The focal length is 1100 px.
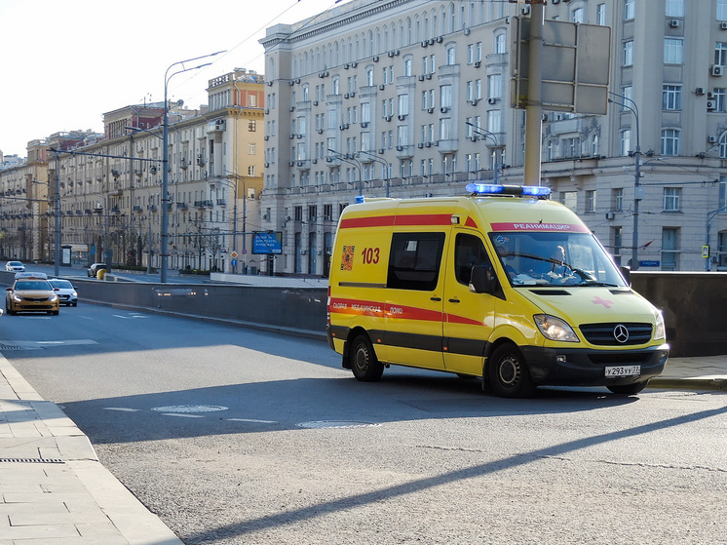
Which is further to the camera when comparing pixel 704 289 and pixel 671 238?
pixel 671 238

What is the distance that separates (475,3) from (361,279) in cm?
6520

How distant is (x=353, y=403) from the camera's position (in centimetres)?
1269

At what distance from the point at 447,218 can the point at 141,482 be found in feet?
23.6

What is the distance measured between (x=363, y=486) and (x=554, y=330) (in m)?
5.42

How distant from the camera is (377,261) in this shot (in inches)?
604

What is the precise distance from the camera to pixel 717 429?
10.1 m

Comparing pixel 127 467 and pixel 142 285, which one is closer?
pixel 127 467

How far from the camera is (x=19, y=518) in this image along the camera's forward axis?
6.12m

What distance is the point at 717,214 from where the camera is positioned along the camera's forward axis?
6388 cm

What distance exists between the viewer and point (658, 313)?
13102 mm

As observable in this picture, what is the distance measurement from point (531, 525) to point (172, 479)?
287cm

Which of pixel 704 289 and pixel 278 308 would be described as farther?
pixel 278 308

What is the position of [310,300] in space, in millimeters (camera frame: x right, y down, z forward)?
(-1304, 694, 26891)

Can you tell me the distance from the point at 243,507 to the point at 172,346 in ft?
53.2

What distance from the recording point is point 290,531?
6.21m

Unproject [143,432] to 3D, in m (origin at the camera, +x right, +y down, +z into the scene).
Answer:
(-2.09, 1.52, 10.44)

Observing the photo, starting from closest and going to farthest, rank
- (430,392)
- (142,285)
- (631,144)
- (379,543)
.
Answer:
(379,543) → (430,392) → (142,285) → (631,144)

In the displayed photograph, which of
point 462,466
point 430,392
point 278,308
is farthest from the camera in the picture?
point 278,308

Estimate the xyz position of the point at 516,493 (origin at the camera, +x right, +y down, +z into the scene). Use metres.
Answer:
(1.00, 1.45, 7.17)

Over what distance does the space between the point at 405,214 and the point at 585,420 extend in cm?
503

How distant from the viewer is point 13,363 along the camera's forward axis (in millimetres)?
18734

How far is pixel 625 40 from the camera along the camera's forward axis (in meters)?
63.7
